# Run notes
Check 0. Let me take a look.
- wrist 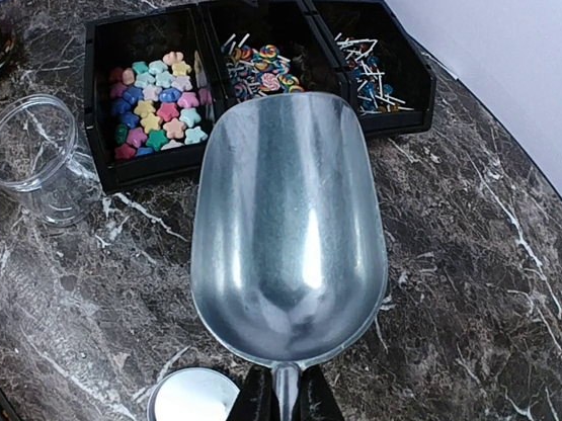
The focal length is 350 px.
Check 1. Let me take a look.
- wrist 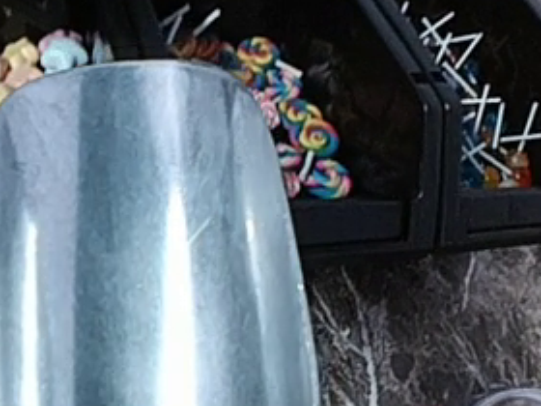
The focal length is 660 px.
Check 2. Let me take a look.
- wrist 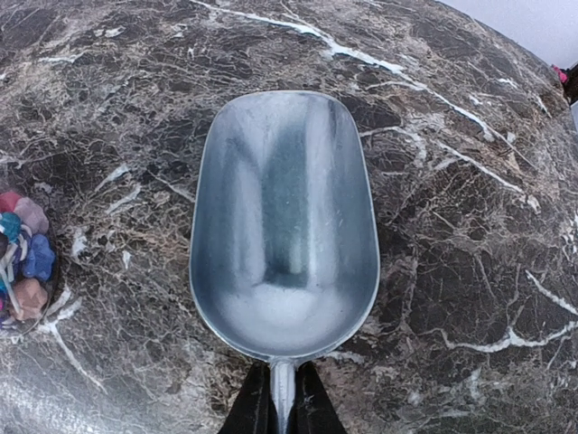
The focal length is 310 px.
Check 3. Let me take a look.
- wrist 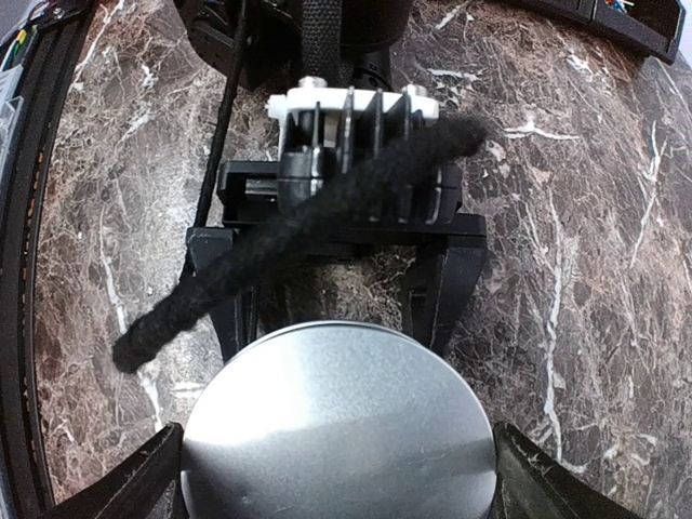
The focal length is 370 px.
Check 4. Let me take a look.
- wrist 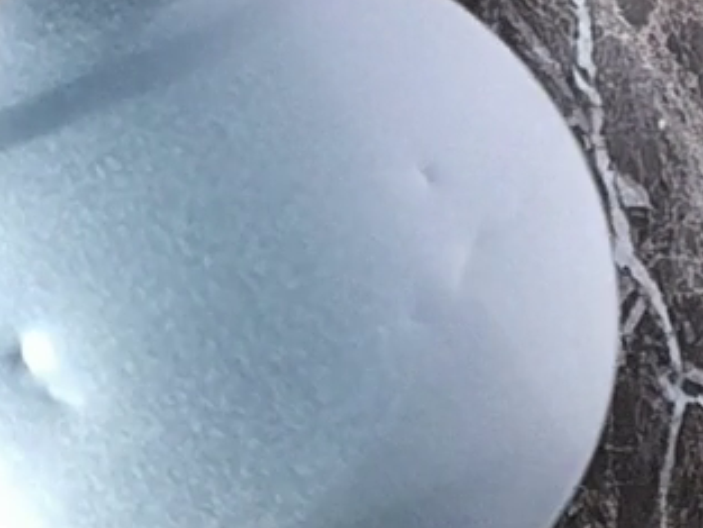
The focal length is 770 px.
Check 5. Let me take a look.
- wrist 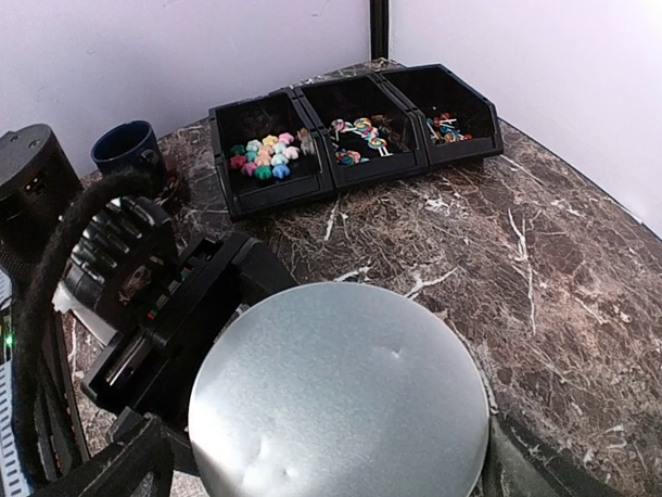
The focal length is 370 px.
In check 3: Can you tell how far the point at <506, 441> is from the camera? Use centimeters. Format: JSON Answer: {"answer_cm": 8.1}
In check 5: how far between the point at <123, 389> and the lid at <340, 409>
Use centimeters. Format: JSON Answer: {"answer_cm": 11.3}
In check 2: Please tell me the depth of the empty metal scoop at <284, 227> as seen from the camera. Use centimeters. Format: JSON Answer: {"answer_cm": 14.2}
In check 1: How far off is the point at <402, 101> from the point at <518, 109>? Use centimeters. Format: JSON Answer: {"answer_cm": 13.5}
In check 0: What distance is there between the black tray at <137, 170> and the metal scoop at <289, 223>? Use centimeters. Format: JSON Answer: {"answer_cm": 21.8}
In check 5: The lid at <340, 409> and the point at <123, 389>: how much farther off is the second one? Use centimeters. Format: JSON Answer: {"answer_cm": 5.4}
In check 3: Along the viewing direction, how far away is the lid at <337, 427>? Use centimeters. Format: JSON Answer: {"answer_cm": 8.5}
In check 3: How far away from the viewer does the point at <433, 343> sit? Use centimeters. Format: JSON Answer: {"answer_cm": 14.3}
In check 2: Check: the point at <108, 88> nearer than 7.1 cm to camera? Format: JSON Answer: {"answer": false}
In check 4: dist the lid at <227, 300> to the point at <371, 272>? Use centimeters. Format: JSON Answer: {"answer_cm": 1.4}
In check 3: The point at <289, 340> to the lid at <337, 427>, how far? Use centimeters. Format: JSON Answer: {"answer_cm": 2.5}
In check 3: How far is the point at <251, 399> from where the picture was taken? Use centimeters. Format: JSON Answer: {"answer_cm": 8.6}
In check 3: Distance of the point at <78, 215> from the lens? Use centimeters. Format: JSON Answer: {"answer_cm": 21.2}
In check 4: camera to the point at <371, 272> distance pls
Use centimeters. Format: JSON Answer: {"answer_cm": 7.6}
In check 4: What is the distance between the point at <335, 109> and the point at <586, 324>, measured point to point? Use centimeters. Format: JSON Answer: {"answer_cm": 3.5}
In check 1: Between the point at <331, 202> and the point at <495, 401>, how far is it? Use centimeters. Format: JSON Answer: {"answer_cm": 11.8}
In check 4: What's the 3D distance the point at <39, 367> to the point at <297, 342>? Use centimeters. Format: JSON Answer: {"answer_cm": 2.5}
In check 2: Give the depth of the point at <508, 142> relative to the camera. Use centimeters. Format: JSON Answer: {"answer_cm": 19.4}
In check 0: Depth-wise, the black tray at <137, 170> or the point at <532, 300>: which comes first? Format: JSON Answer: {"answer": "black tray at <137, 170>"}
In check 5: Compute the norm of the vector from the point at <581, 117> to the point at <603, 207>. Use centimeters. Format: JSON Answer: {"answer_cm": 14.3}
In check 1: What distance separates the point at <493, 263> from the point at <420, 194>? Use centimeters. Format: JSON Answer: {"answer_cm": 16.4}
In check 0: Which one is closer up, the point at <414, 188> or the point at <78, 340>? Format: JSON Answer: {"answer": "point at <78, 340>"}
